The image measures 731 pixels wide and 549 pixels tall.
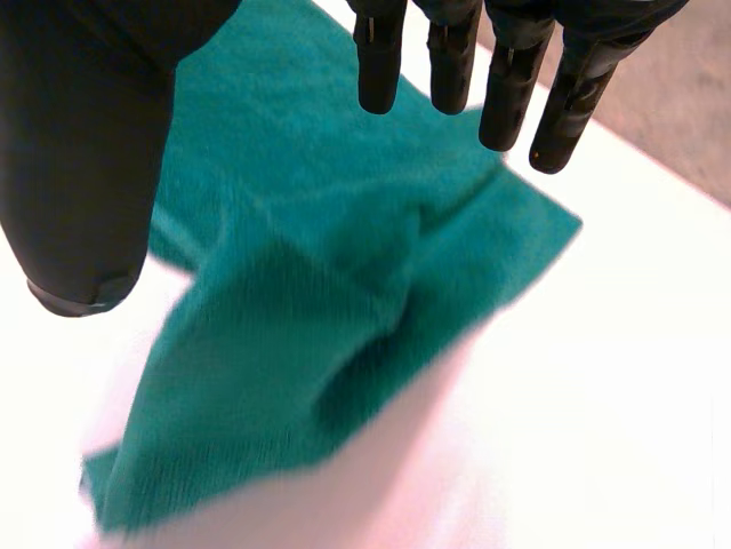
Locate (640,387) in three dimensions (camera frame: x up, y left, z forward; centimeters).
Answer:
(-7.5, -17.9, 28.7)

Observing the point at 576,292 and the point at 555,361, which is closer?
the point at 555,361

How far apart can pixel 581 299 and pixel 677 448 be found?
0.355ft

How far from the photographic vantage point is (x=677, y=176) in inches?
24.23

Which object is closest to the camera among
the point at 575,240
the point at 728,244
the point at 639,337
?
the point at 639,337

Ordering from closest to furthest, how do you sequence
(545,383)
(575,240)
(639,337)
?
(545,383)
(639,337)
(575,240)

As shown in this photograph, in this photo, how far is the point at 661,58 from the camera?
0.57 metres

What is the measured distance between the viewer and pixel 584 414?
260mm

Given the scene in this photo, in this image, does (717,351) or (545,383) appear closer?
(545,383)

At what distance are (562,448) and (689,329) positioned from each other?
0.19 meters

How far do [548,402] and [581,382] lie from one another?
0.03 m

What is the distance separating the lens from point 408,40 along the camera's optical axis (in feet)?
1.84

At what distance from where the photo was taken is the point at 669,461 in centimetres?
26.1

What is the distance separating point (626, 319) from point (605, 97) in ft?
1.42

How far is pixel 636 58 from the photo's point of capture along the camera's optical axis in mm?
587

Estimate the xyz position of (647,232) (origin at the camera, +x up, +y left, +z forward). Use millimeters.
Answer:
(38, -285, 446)

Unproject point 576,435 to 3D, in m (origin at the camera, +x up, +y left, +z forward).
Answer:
(-0.092, -0.121, 0.251)

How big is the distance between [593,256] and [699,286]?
5.00 inches

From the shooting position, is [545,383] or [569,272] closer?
[545,383]

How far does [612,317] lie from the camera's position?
1.064ft

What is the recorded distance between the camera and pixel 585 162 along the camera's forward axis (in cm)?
51.3

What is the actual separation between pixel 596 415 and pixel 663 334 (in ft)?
0.39

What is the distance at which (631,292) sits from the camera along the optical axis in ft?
1.17
